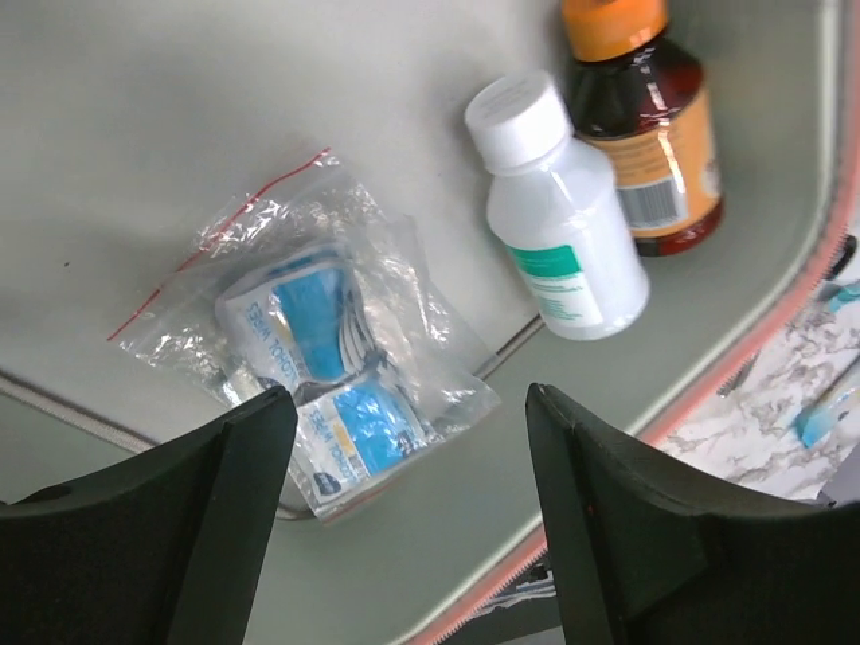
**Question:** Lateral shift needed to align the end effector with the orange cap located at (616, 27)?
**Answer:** Right 6.2 cm

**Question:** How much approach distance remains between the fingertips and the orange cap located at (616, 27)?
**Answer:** 8.8 cm

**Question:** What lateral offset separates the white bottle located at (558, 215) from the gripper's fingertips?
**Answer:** Right 4.8 cm

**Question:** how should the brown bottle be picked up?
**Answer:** grip it around the body, gently, and keep it upright

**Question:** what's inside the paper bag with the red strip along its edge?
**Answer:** it's a clear plastic bag, holding alcohol wipes

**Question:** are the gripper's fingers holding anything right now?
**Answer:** no, the fingers are open with nothing held between them.

